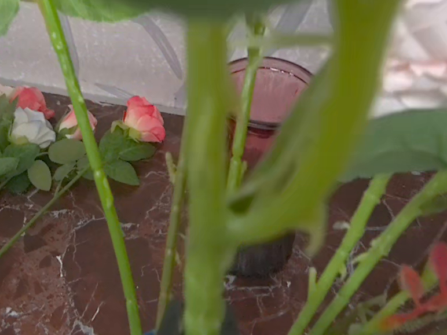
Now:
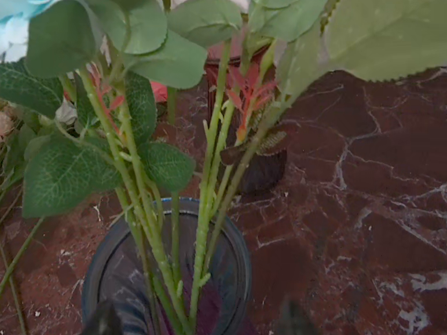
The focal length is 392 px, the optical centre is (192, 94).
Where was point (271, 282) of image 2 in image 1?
out of view
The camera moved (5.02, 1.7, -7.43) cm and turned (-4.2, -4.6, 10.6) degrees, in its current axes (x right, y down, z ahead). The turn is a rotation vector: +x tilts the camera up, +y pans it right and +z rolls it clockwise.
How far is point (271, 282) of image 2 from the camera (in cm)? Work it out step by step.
Same point in image 1: out of view, so can't triangulate
Depth by eye ≈ 43.3 cm
